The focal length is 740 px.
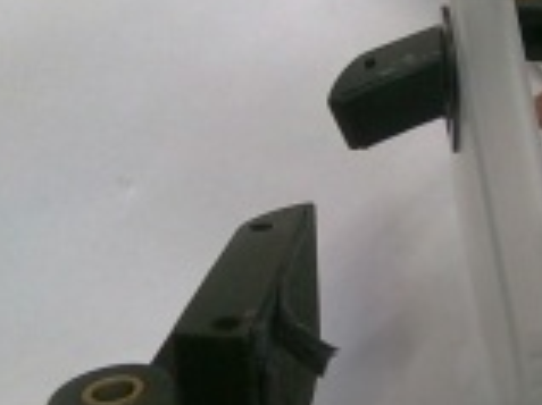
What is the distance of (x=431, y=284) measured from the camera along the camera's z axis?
0.930 ft

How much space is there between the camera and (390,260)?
0.281 meters

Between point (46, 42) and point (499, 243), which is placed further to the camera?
point (46, 42)

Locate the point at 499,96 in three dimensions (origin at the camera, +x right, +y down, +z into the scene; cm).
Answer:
(3.6, -1.7, 11.4)

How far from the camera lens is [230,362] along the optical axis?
78 millimetres

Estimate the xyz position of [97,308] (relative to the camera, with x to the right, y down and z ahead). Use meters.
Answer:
(-0.053, 0.033, 0.242)

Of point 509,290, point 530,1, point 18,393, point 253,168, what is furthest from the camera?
point 253,168

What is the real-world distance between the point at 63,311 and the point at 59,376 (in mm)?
20

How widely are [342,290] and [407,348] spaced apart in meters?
0.033

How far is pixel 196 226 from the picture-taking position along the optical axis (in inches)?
10.29

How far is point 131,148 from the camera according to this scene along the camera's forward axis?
264mm

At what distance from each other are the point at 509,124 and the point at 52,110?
18.3cm

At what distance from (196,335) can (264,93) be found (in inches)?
8.49

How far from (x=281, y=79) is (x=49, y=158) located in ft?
0.293

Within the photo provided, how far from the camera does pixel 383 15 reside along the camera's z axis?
0.319 meters

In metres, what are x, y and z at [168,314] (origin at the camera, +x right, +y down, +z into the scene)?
(-0.032, 0.037, 0.248)

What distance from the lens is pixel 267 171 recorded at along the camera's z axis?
0.909 ft

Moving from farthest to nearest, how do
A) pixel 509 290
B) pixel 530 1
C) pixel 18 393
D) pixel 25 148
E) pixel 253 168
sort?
pixel 253 168 → pixel 25 148 → pixel 18 393 → pixel 530 1 → pixel 509 290

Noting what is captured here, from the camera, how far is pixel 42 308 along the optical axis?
23.7 centimetres

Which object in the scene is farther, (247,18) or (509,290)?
(247,18)

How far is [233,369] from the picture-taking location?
78 millimetres

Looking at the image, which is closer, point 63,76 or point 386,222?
point 63,76
